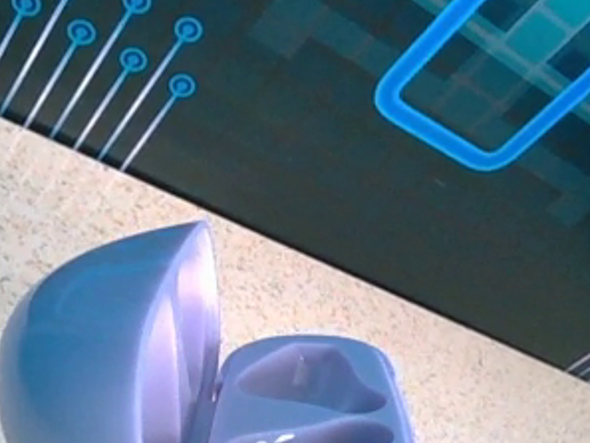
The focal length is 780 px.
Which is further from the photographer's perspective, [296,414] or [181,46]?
[181,46]

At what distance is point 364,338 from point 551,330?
0.743 ft

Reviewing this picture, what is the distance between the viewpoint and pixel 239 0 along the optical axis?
48.4 centimetres

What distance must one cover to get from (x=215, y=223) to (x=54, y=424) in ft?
1.751

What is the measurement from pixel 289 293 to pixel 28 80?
9.56 inches

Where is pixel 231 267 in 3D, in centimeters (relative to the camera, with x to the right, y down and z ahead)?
(-4.7, 3.4, 57.5)

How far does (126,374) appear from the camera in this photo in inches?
2.51

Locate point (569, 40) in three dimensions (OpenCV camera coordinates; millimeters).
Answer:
(185, -122, 519)

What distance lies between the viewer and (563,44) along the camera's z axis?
20.51 inches

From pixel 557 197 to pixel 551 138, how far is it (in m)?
0.064

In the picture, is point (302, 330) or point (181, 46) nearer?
point (181, 46)

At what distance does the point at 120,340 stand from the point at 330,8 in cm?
45.2

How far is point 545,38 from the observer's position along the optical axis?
1.698 feet

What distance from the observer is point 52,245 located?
19.05 inches

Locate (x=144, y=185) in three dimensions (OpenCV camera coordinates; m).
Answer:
(-0.111, -0.026, 0.571)

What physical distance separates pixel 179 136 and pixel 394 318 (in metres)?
0.246

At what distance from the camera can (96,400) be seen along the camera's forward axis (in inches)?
2.49

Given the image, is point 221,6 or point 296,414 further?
point 221,6

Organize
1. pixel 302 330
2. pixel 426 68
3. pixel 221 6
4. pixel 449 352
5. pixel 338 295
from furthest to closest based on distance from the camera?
pixel 449 352
pixel 338 295
pixel 302 330
pixel 426 68
pixel 221 6

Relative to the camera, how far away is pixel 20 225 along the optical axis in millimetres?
479

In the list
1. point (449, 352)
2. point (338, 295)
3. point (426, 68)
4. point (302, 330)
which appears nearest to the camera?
point (426, 68)

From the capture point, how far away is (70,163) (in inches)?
21.17

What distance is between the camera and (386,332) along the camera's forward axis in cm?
64.2
